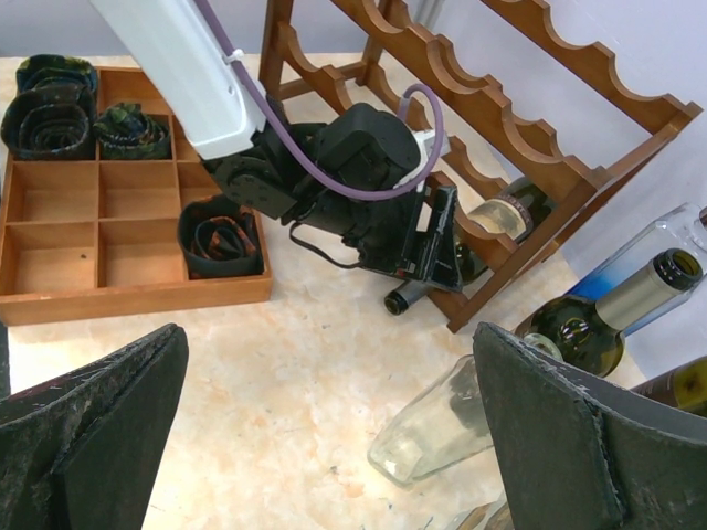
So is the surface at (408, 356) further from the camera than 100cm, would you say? no
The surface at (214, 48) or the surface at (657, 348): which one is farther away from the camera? I think the surface at (657, 348).
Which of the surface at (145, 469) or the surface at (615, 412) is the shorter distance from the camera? The surface at (615, 412) is closest.
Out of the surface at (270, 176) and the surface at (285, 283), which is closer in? The surface at (270, 176) is the nearer one.
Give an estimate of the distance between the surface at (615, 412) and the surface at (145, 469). I'd say 10.3cm.
